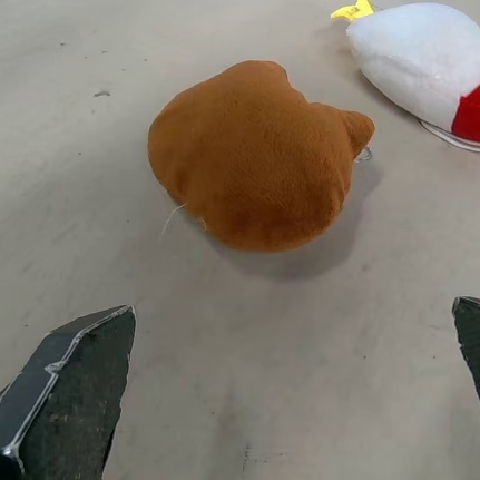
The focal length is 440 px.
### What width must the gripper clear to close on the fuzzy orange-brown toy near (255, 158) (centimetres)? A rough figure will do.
Maybe 8 centimetres.

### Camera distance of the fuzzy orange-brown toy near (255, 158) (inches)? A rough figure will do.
It's roughly 6 inches from the lens.

